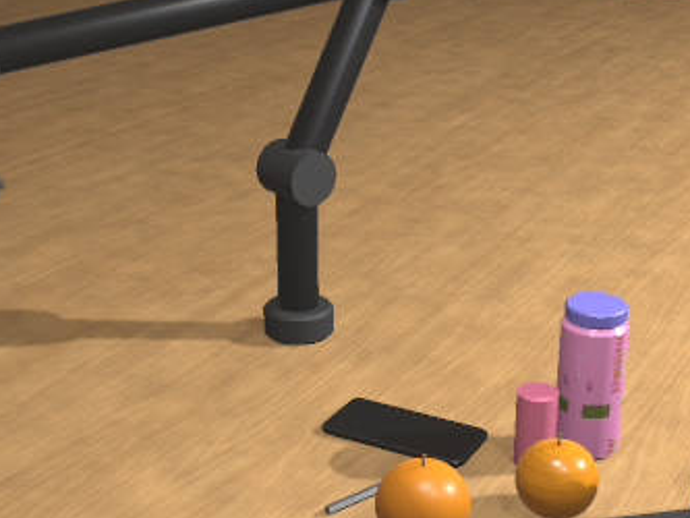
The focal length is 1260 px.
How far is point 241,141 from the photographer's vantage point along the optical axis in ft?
7.163

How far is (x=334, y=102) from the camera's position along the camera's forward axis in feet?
4.460

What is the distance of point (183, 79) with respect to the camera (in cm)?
260.7

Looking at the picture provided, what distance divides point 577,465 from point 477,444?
0.510ft

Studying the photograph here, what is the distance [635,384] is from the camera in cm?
132.5

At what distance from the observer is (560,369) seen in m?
1.162

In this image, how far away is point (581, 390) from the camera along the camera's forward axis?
1.147 meters

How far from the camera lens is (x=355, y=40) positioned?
135.5 cm

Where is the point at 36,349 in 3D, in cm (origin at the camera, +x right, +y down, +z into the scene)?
(-34.0, 10.0, 141.3)

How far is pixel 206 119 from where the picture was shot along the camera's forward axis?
232.2 cm

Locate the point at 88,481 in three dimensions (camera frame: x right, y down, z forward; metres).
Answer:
(-0.232, 0.201, 1.151)
